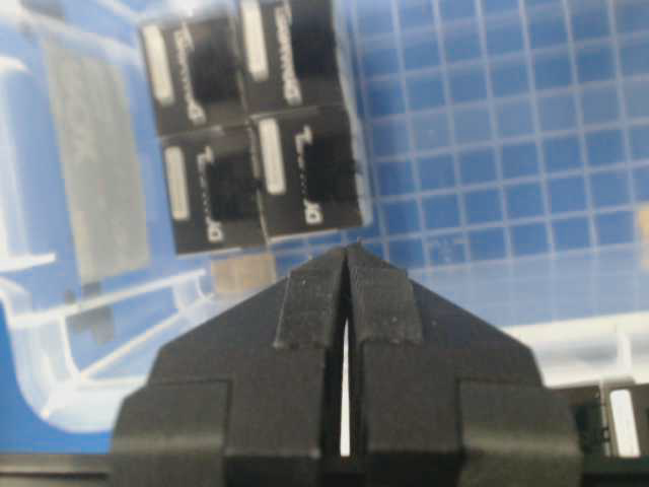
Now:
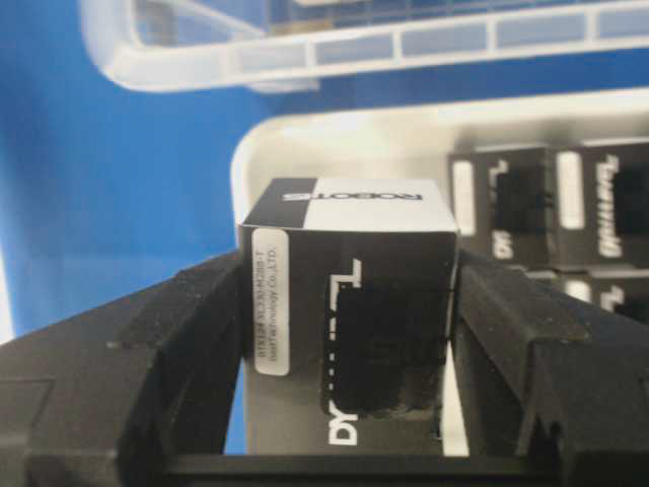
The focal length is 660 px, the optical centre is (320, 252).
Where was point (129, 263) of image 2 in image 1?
out of view
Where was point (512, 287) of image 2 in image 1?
on the gripper
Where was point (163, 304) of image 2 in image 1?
on the gripper
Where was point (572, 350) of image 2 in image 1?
on the gripper
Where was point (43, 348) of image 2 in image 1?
on the gripper
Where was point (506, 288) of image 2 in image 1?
on the gripper
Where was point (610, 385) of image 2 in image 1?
on the gripper
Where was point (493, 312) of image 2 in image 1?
on the gripper
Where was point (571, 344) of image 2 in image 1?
on the gripper
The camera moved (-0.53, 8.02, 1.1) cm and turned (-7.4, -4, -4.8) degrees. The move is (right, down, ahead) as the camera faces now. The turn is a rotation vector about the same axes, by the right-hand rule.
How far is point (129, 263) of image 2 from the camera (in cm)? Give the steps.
Same point in image 1: out of view, so can't triangulate
Estimated depth ~ 38.4 cm
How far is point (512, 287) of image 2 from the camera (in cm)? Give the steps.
Same point in image 1: it moves with the camera, so can't triangulate
Estimated depth ~ 11.4 cm
